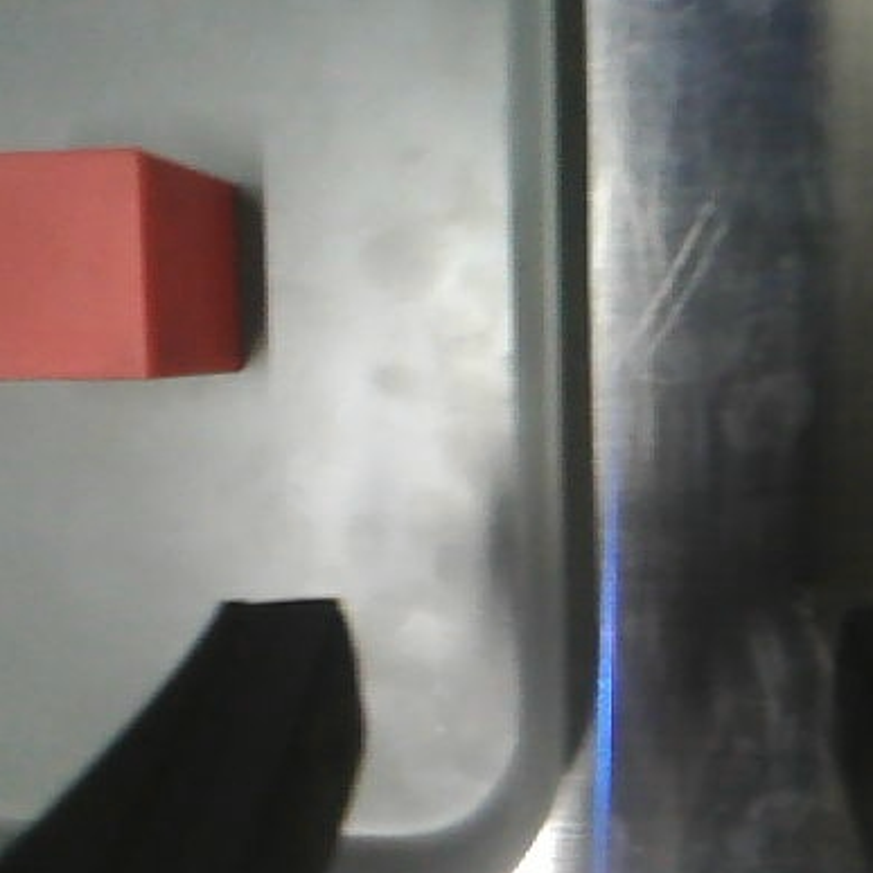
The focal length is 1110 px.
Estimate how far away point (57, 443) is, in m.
0.214
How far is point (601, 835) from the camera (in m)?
0.203
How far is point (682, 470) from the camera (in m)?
0.199
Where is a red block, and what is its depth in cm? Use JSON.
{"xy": [82, 265], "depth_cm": 17.0}
